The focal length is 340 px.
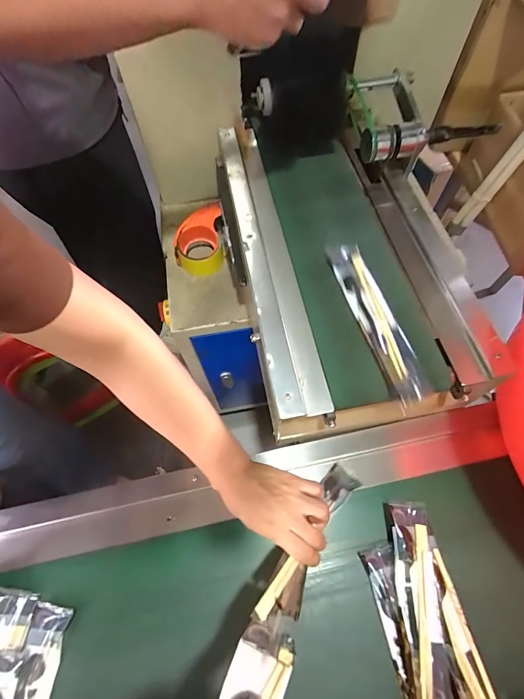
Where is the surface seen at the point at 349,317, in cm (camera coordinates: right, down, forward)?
(11.6, -4.3, 45.6)

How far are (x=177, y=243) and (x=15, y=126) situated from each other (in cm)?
28.3

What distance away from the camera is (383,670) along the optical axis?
1.308 feet

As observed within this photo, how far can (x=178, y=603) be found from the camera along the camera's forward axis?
441mm

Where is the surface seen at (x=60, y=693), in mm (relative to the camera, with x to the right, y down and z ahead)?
(-234, 398, 398)

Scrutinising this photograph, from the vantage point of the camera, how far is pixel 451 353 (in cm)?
43.4

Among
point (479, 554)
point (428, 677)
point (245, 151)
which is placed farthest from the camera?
point (245, 151)

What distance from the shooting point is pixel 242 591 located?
438 millimetres

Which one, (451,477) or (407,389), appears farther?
(451,477)

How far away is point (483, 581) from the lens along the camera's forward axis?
0.435 m

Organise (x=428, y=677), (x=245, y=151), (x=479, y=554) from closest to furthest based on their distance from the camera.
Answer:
1. (x=428, y=677)
2. (x=479, y=554)
3. (x=245, y=151)

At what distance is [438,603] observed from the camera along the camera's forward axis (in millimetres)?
413

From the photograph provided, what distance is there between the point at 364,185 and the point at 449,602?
62.8 centimetres

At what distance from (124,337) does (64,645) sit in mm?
402

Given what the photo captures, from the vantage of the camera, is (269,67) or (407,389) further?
(269,67)

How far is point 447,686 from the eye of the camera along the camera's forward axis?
15.35 inches

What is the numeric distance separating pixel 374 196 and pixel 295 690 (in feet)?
2.358

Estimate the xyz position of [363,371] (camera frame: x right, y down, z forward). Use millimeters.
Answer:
(128, 28, 430)

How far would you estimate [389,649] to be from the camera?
406mm

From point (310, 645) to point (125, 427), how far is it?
842 millimetres

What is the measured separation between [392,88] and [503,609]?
0.795m

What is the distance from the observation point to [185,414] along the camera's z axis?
0.344 metres

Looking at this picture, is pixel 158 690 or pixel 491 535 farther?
pixel 491 535
